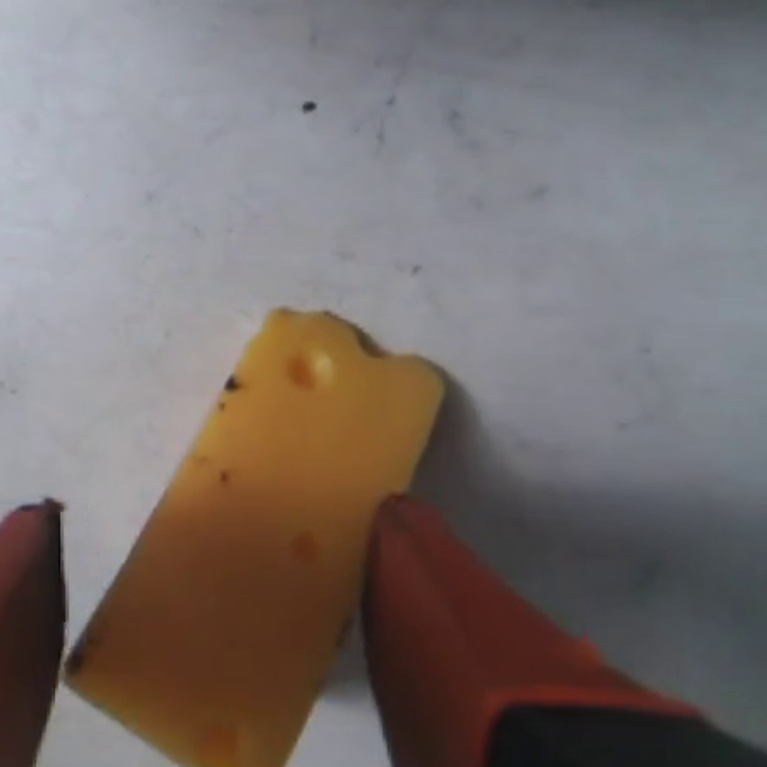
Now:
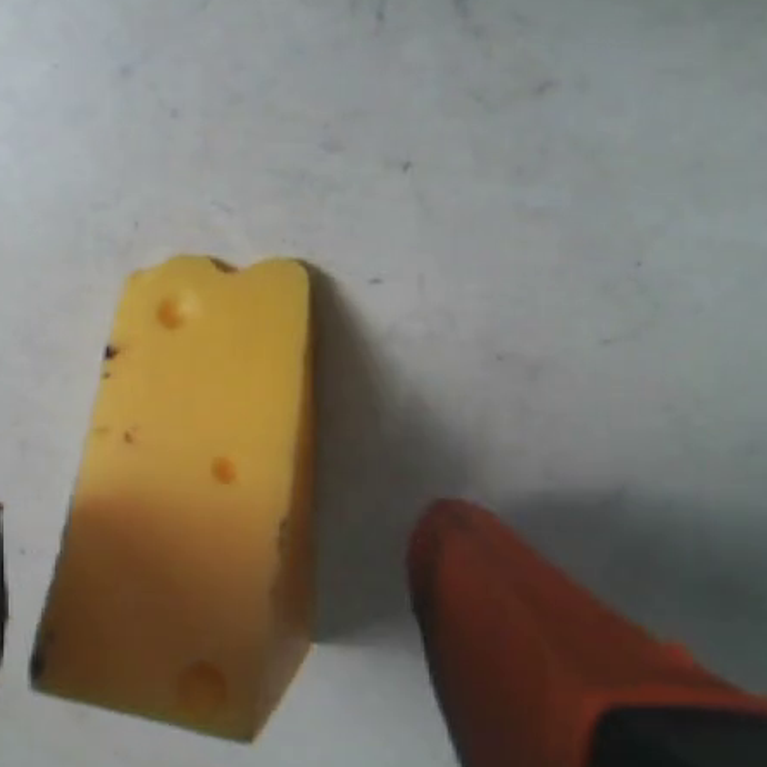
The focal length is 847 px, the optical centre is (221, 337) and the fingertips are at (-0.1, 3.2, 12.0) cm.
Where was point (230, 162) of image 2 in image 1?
[251, 272]
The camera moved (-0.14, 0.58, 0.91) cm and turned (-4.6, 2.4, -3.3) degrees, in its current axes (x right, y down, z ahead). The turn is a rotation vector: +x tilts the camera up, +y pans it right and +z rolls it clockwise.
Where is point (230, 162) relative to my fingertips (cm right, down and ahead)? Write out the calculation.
Same point in image 1: (251, 272)
Lens distortion: small
With the camera's turn undone = (251, 272) rotated by (4.6, -2.4, 3.3) degrees = (221, 204)
Parallax in y = 204 - 162 = 42 px
Pixels from centre = 204 - 337 = -133 px
Depth = (focal length × move down - pixels from centre × move ahead) / parallax = (847 × 0.58 - (-133) × 0.91) / 42 = (491.26 - (-121.03)) / 42 = 612.29 / 42 = 14.6 cm
Right of the camera = (x - centre x) × depth / focal length = (230 - 221) × 14.6 / 847 = 0.2 cm
Down from the camera = (y - centre y) × depth / focal length = (162 - 337) × 14.6 / 847 = -3.0 cm
From the fingertips = (right, down, depth) - fingertips = (0.2, -3.0, 14.6) - (-0.1, 3.2, 12.0) = (0.3, -6.2, 2.6) cm
Would closing now pinch that exact spot? no
